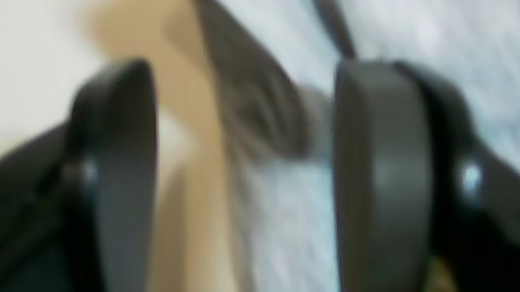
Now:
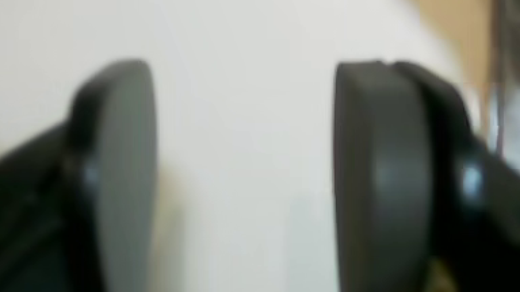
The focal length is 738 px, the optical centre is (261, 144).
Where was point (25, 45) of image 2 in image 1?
out of view
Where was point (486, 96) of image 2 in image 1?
[228, 171]
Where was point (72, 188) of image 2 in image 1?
on the gripper
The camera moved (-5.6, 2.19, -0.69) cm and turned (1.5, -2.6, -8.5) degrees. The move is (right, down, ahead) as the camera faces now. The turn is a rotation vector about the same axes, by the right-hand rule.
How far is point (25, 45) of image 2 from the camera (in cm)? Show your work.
Match in image 1: out of view, so can't triangulate
Estimated depth ≈ 25.2 cm
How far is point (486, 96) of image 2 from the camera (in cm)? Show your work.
Match in image 1: (228, 171)
Lens distortion: small
Without the rotation = (228, 171) rotated by (-1.5, 2.6, 8.5) degrees = (256, 188)
Shift in x = 256 − 486 = -230 px
Pixels from centre = 256 − 261 = -5 px
Depth = (focal length × move right − pixels from centre × move ahead) / shift = (738 × (-5.6) − (-5) × (-0.69)) / (-230) = (-4132.8 − 3.45) / (-230) = -4136.25 / (-230) = 18.0 cm
